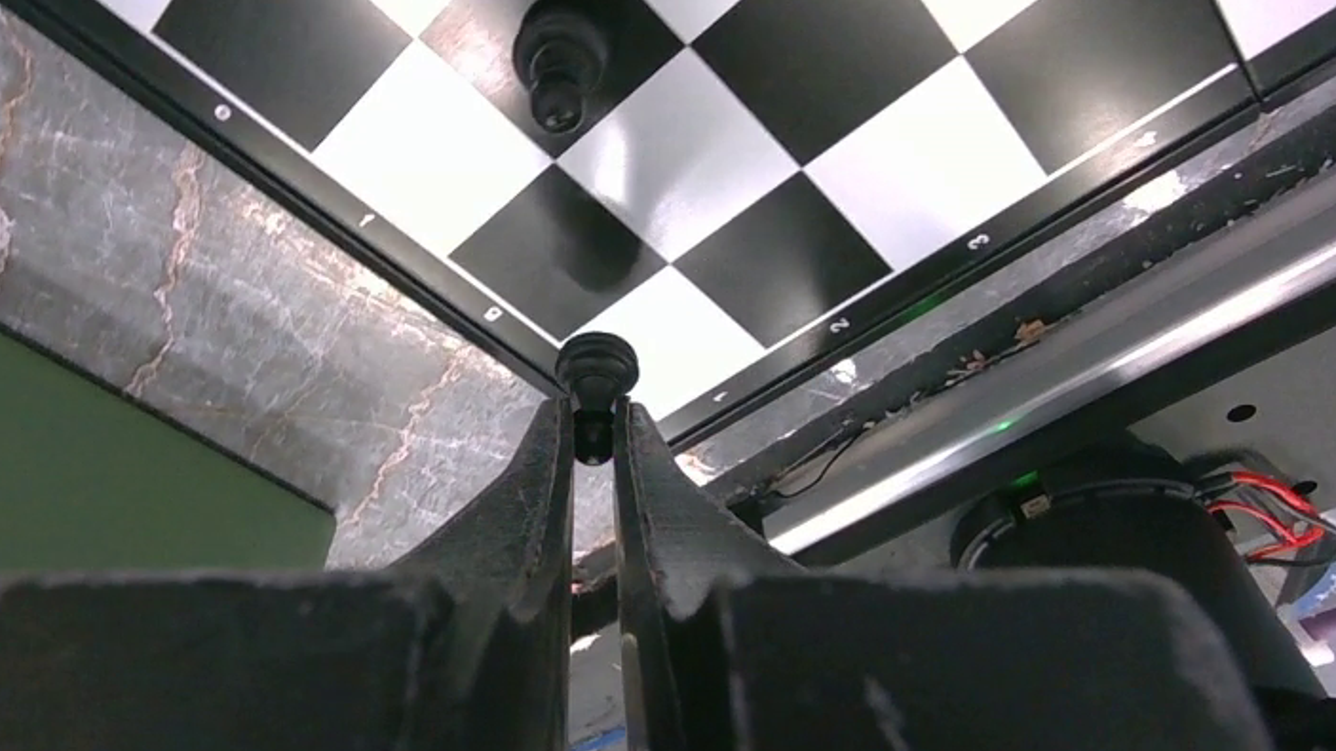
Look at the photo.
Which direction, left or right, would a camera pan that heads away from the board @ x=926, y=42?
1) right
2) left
2)
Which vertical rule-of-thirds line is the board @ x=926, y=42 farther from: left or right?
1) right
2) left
2)
